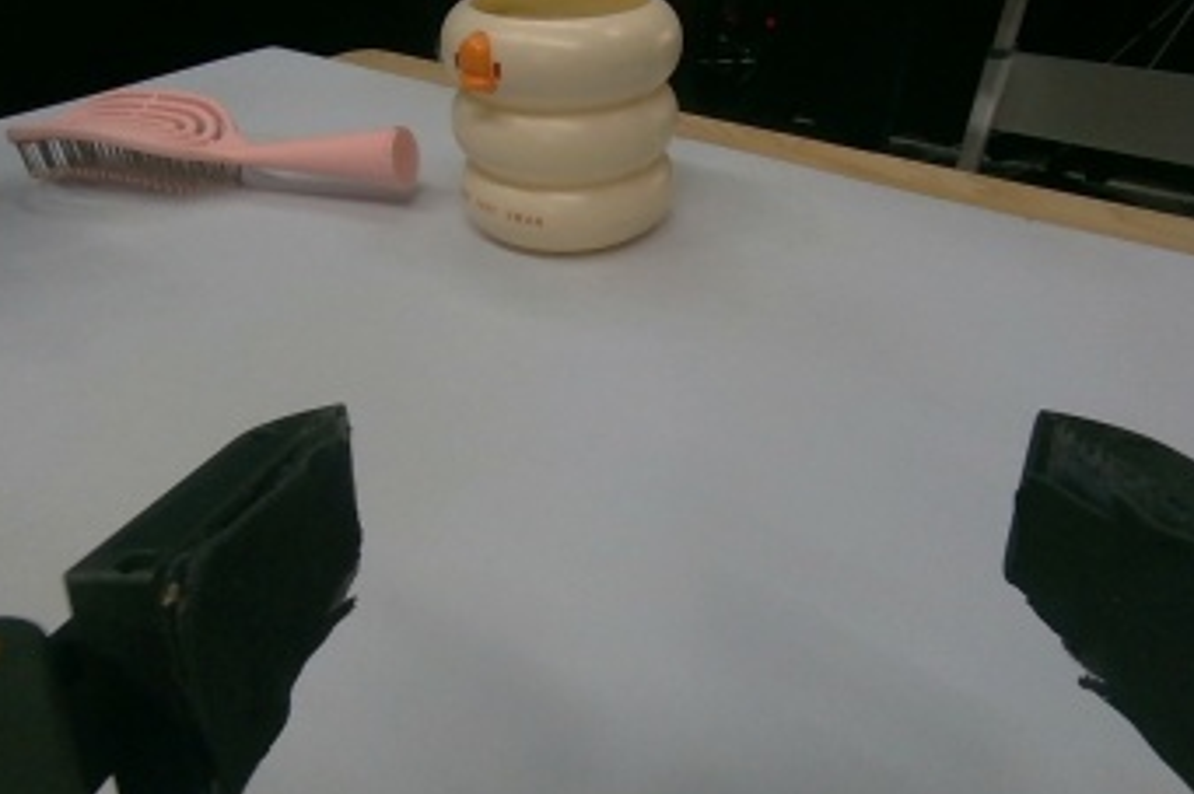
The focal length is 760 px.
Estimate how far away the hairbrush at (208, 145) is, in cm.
40.6
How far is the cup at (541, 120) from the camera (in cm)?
32.7
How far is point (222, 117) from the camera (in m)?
0.412
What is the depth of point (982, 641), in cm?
19.0
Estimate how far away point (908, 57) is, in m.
1.528
